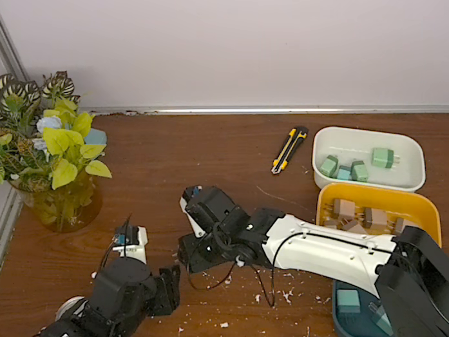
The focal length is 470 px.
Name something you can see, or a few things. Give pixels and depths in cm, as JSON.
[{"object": "white storage box", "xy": [362, 157], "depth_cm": 111.1}, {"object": "artificial plant in amber vase", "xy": [49, 147], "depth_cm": 81.9}]
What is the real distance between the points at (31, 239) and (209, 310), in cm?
41.7
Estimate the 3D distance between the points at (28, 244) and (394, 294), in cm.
79.1
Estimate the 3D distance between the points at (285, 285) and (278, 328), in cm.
8.5
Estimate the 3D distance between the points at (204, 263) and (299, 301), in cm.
22.5
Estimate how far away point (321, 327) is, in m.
0.875
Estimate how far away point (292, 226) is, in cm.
64.2
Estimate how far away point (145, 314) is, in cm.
69.0
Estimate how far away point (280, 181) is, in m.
1.094
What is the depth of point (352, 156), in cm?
111.3
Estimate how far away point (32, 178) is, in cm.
85.9
